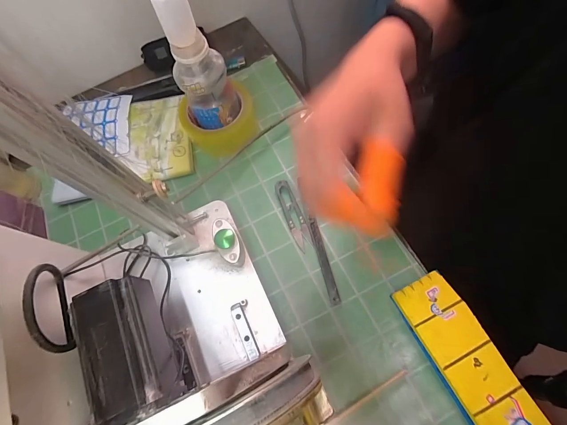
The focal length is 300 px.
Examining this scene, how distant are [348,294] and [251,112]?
27.8cm

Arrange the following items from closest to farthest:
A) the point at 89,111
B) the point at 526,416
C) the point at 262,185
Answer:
the point at 526,416, the point at 262,185, the point at 89,111

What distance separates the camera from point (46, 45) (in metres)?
0.446

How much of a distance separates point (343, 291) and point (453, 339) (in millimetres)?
119

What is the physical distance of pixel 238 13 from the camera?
1.738 feet

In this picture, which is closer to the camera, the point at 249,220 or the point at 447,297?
the point at 447,297

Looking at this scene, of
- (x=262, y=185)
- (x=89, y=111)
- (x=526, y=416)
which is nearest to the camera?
(x=526, y=416)

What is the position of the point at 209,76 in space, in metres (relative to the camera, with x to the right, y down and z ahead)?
(-0.086, -0.158, 0.343)

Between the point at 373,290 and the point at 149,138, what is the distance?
0.383 meters

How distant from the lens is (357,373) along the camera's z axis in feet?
1.066

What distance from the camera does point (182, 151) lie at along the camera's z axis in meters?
0.431

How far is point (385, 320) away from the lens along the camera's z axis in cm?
34.4

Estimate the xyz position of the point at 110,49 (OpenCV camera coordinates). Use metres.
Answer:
(-0.288, -0.272, 0.493)

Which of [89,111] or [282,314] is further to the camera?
[89,111]

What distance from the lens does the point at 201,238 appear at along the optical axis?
376mm

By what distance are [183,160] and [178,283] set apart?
0.175 metres

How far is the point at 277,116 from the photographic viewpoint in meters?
0.452

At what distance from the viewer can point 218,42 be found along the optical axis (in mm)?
520

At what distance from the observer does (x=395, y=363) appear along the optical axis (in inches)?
12.72

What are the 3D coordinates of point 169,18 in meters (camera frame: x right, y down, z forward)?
(-0.109, -0.186, 0.283)

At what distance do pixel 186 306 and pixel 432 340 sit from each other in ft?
0.901

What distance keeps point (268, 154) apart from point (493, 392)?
1.232 feet
